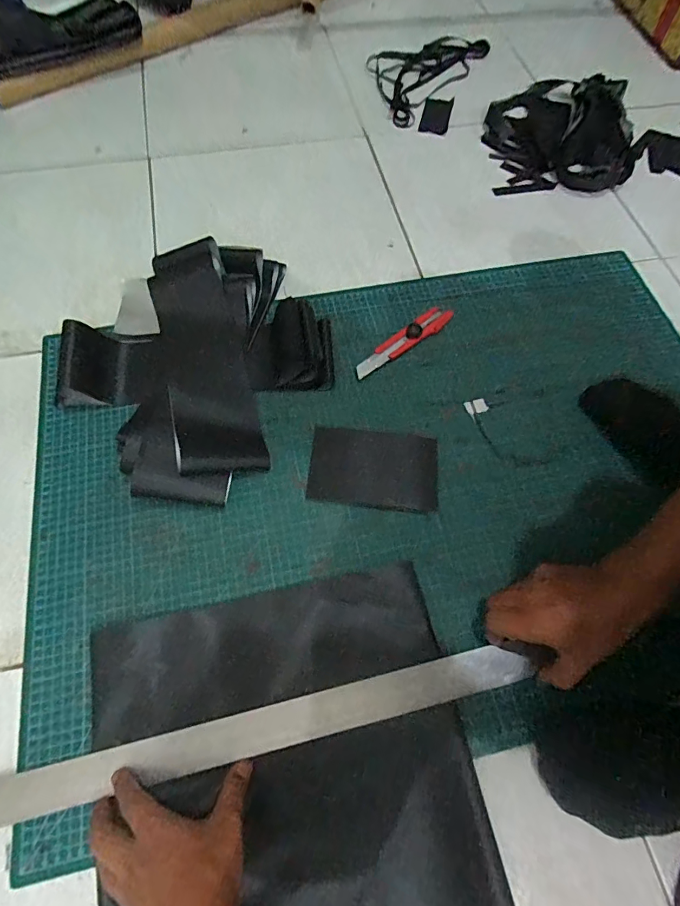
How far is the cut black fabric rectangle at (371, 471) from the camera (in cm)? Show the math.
Edges: (309, 463), (437, 476)
True size across the line of sight: about 16.0 cm
Apparent size = sqrt((437 - 309)^2 + (476 - 463)^2) = 129 px
Focal length: about 430 px
Depth = focal length * true size / apparent size = 430 * 16.0 / 129 = 53.3 cm
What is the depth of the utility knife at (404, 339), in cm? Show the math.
Edges: (355, 372), (451, 310)
True size across the line of sight: about 16.0 cm
Apparent size = sqrt((451 - 355)^2 + (372 - 310)^2) = 114 px
Depth = focal length * true size / apparent size = 430 * 16.0 / 114 = 60.4 cm
